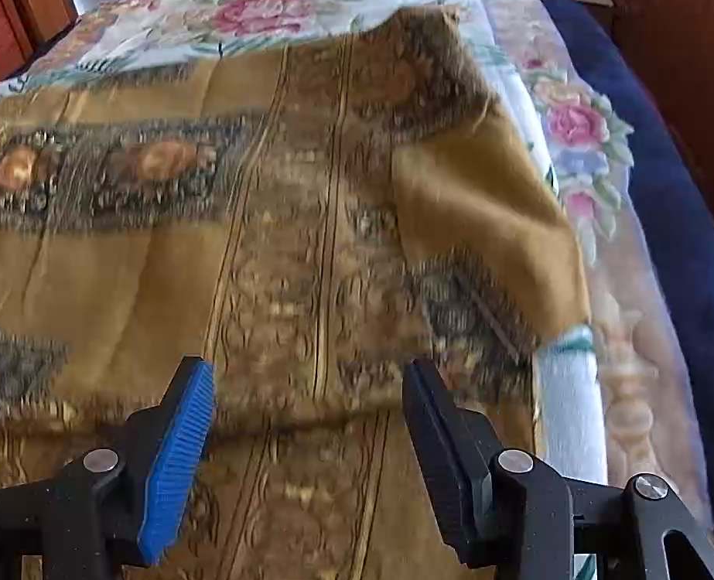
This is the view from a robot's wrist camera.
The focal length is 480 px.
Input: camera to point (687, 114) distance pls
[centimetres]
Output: About 112.5cm.
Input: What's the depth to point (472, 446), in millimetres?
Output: About 86mm.
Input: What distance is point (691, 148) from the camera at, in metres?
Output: About 1.127m.
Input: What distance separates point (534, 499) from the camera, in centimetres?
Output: About 7.0cm.
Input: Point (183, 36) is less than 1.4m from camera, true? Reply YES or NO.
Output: YES.
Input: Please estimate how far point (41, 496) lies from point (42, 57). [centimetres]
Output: About 138.7cm.
